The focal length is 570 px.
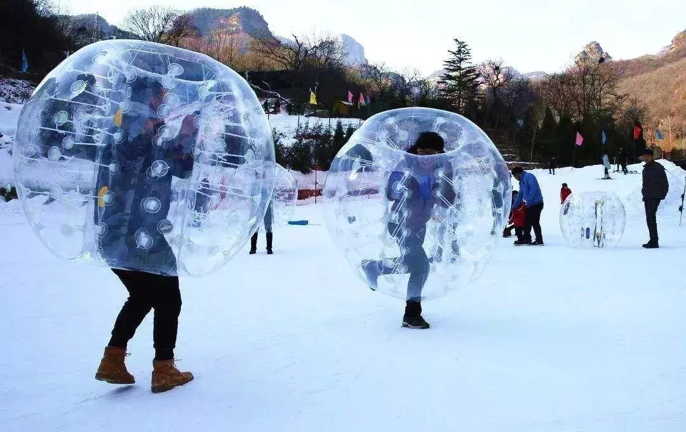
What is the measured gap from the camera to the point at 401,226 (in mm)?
4320

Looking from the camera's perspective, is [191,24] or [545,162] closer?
[545,162]

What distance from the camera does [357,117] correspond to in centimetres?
5338

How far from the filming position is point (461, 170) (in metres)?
4.38

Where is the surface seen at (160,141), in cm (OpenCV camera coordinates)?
(-101, -41, 314)

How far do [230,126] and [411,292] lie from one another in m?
2.00

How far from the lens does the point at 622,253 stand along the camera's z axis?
992 centimetres

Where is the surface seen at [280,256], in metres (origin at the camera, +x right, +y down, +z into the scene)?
(-1.12, 0.73, 10.16)

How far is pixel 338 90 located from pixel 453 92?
40.8 ft

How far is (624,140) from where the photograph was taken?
153 feet

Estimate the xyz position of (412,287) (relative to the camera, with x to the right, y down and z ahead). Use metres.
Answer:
(0.55, 0.56, 4.47)

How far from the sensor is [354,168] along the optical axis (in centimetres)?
452

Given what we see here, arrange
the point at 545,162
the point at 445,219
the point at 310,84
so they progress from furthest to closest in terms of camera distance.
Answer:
the point at 310,84, the point at 545,162, the point at 445,219

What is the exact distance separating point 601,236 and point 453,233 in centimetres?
754

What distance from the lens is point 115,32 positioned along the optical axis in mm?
61375

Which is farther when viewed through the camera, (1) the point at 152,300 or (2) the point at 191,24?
(2) the point at 191,24

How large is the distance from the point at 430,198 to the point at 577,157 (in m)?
42.4

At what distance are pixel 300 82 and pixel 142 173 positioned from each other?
203 feet

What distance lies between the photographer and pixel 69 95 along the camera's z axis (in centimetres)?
323

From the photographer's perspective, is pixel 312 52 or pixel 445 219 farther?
pixel 312 52

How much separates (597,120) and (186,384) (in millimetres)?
55902

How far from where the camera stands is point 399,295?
180 inches

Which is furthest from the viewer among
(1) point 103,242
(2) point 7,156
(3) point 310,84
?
(3) point 310,84
